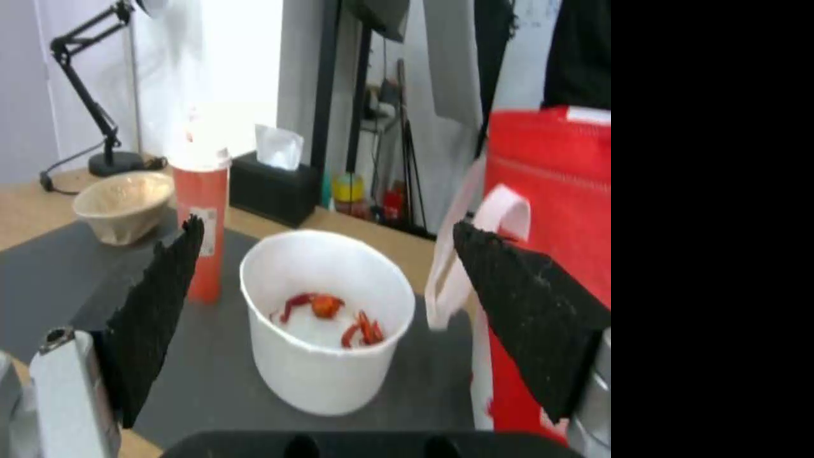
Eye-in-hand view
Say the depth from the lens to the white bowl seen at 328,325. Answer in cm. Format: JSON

{"value_cm": 49.5}

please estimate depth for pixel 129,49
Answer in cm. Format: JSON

{"value_cm": 99.7}

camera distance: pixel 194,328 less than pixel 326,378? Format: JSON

{"value": false}

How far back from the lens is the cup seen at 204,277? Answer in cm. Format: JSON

{"value_cm": 48.4}

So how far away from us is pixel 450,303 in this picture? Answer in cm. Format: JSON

{"value_cm": 25.7}

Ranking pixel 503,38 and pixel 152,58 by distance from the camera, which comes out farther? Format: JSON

{"value": "pixel 503,38"}

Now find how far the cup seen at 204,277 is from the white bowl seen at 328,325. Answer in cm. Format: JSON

{"value_cm": 20.3}

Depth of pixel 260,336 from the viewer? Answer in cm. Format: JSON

{"value_cm": 36.4}

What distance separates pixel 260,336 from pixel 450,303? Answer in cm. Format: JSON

{"value_cm": 21.1}

